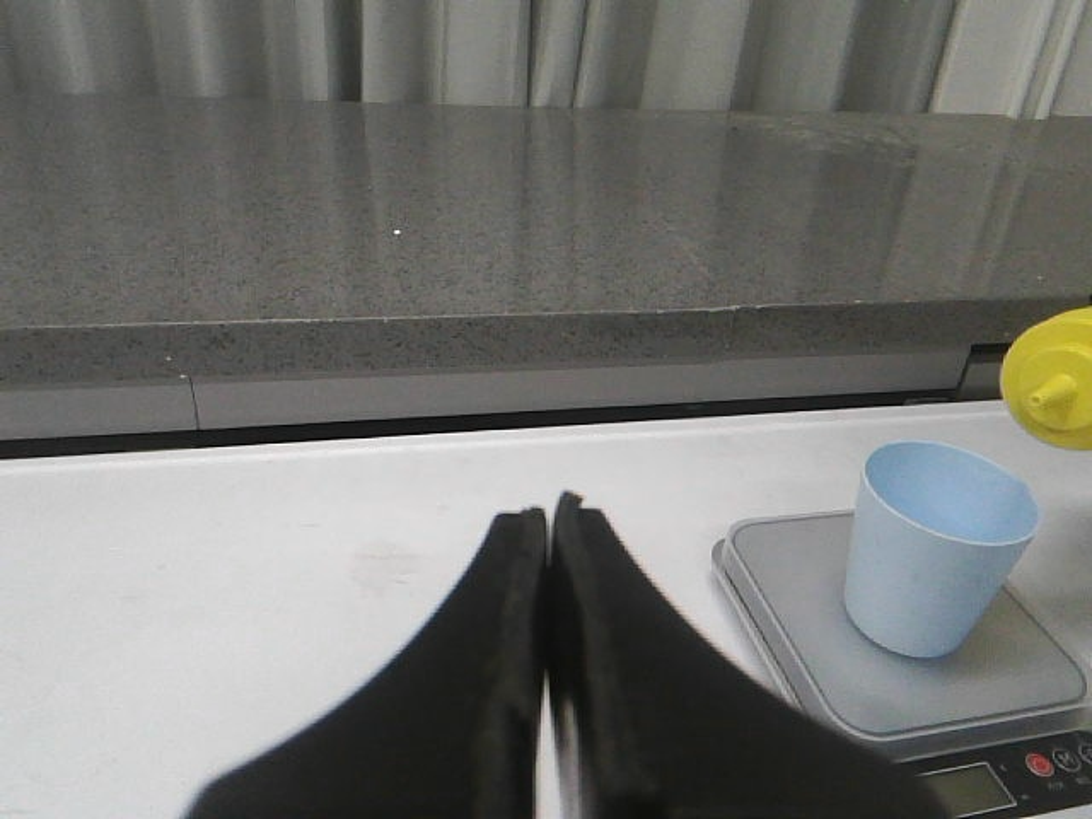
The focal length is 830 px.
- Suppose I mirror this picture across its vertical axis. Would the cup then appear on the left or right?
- Left.
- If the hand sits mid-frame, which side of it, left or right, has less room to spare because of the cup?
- Right.
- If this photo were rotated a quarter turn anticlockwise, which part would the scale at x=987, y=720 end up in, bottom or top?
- Top.
